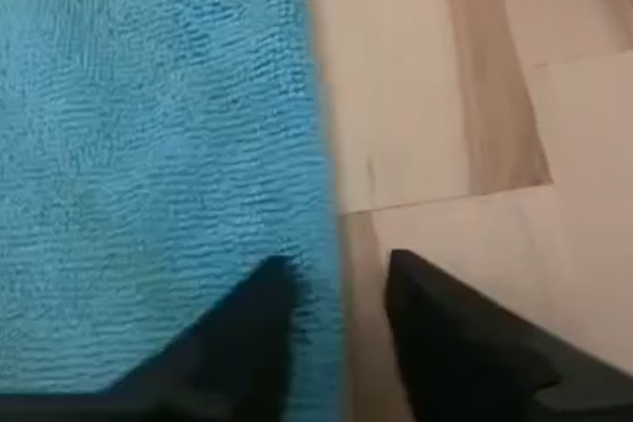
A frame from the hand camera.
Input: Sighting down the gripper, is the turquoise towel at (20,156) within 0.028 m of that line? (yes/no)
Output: No
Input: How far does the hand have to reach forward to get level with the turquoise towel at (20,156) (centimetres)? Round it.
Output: 1
